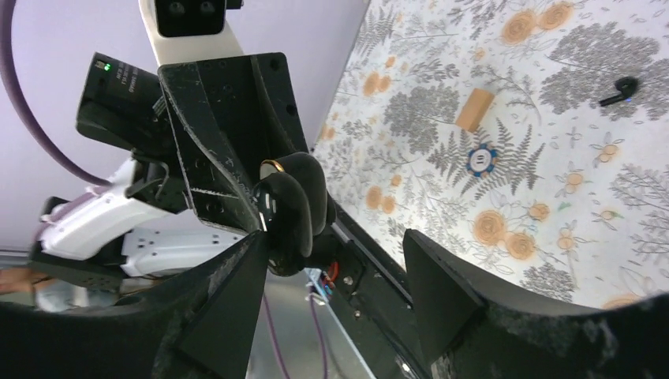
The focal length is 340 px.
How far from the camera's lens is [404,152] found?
52.5cm

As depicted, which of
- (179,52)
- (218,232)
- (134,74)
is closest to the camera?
(179,52)

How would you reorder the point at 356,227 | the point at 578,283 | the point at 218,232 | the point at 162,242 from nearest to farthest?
1. the point at 578,283
2. the point at 162,242
3. the point at 218,232
4. the point at 356,227

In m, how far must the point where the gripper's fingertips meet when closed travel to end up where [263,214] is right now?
0.033

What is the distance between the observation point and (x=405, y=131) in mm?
531

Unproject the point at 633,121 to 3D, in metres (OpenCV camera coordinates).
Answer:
(0.254, -0.061, 0.290)

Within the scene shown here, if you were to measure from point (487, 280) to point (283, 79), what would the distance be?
0.188 metres

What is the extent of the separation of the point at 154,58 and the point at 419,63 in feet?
1.623

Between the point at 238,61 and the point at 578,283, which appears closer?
the point at 238,61

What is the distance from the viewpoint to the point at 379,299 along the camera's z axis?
509 millimetres

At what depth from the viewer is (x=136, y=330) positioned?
0.053 metres

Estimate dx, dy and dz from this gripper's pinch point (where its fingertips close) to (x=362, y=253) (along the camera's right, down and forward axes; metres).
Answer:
(0.041, 0.080, 0.412)

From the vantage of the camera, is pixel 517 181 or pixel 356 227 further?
pixel 356 227

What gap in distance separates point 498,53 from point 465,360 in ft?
1.419

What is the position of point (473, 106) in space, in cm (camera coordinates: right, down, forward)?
(16.6, -10.6, 41.6)

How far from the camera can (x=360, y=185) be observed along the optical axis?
1.981 feet

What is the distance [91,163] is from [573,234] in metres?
0.806

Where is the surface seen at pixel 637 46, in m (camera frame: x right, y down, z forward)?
(0.265, -0.130, 0.298)

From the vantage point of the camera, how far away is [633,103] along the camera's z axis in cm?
29.2

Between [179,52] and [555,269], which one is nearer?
[179,52]

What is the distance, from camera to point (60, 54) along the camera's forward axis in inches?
23.05

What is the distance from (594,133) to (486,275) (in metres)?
0.308

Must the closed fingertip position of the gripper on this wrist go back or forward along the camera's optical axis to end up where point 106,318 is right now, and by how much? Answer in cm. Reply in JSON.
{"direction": "back", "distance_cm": 10.3}

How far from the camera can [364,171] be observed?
0.599m

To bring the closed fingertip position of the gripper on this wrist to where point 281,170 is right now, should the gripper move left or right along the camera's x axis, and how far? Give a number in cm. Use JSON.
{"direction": "left", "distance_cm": 2.5}

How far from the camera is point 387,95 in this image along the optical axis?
585 mm

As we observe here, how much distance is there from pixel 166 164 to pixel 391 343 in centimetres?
36.4
